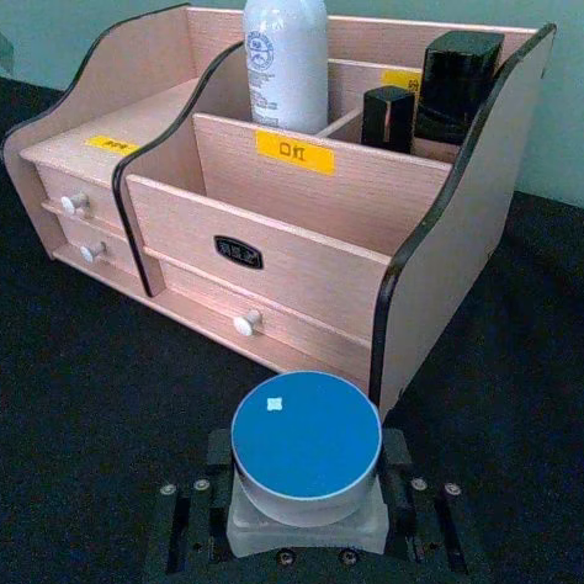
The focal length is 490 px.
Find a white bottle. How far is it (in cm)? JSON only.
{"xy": [285, 37], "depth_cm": 23.9}
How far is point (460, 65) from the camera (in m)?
0.205
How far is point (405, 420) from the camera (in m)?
0.240
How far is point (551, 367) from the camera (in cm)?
25.5
